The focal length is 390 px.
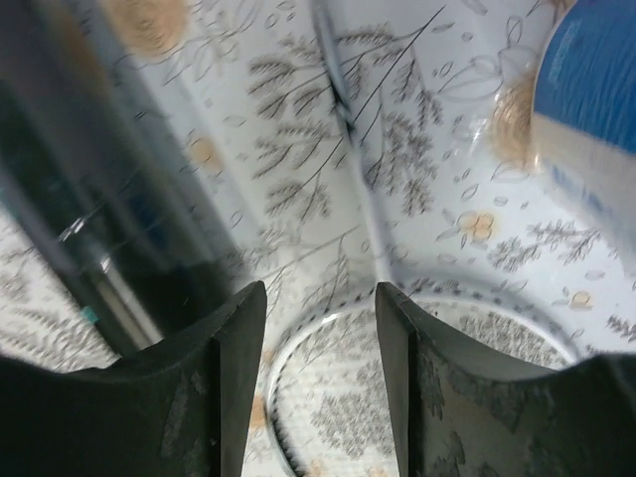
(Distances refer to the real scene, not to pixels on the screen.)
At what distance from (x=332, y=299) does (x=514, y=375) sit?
0.520 feet

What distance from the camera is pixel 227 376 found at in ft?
0.307

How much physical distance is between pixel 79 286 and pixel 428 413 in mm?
148

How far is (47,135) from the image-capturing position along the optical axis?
144mm

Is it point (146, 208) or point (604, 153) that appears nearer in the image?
point (604, 153)

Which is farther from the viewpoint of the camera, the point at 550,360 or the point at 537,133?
the point at 550,360

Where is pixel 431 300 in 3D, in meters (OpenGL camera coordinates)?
(0.059, -0.031, -0.209)

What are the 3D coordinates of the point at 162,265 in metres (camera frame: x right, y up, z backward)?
(-0.069, -0.010, -0.167)

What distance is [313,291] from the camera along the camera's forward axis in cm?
21.9

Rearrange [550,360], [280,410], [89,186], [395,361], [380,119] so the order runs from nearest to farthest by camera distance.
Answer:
[395,361] < [89,186] < [380,119] < [550,360] < [280,410]

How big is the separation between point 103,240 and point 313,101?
4.24 inches

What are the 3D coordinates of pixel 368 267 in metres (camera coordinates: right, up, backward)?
(0.025, -0.013, -0.207)

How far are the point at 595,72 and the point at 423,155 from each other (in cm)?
7.7

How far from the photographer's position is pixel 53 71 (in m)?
0.147

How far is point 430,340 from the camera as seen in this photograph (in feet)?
0.288

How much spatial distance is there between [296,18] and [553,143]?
0.115m

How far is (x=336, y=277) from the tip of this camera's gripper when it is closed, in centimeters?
6.5

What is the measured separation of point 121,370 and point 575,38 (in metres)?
0.160

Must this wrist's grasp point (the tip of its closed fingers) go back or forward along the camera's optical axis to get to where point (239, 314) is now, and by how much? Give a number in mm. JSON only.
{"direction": "back", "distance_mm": 41}

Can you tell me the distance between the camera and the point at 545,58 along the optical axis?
0.148 metres

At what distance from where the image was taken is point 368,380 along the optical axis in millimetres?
238

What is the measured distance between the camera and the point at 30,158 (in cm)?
14.3

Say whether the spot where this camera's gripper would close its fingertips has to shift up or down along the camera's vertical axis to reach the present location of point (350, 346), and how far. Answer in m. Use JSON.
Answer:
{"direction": "down", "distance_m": 0.042}

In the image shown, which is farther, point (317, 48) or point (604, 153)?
point (317, 48)

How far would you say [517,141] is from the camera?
171 mm

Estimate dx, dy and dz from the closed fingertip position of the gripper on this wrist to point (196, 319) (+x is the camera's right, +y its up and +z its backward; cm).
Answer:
(-5.5, -1.6, -2.8)

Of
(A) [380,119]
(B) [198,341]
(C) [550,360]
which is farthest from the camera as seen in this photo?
(C) [550,360]
